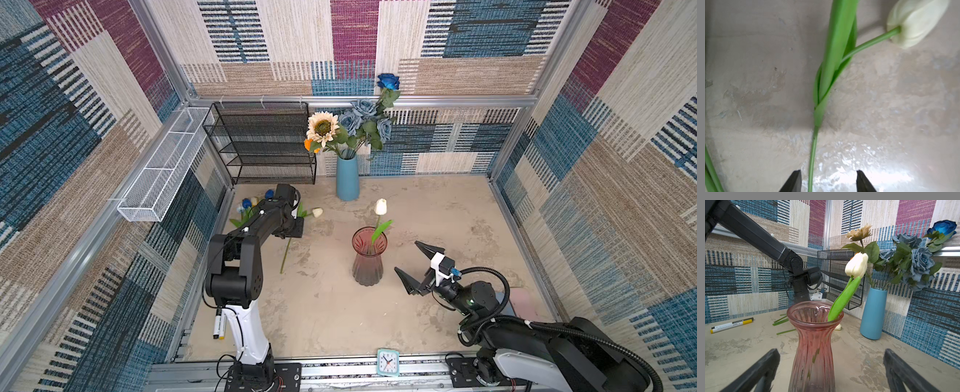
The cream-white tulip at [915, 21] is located 13.0 cm from the end effector's fingertips.
